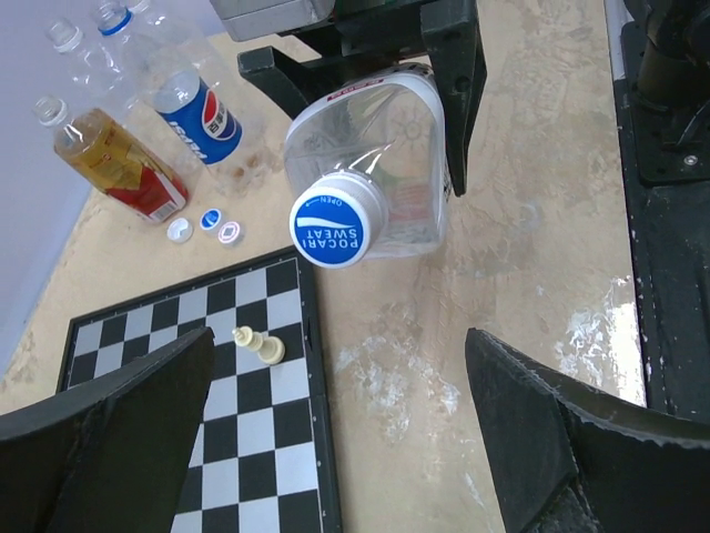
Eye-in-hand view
<question>The white bottle cap located at (338, 217): how wide, in cm? Leave out the unit.</question>
<answer>3.5</answer>
<question>Seen from the camera, which is farther off, the white bottle cap located at (338, 217) or the white pawn located at (270, 349)?</question>
<answer>white pawn</answer>
<question>How far do you reckon the white pawn located at (270, 349) is from the white bottle cap located at (338, 217), in cm? Leave out the unit.</question>
<answer>26.7</answer>
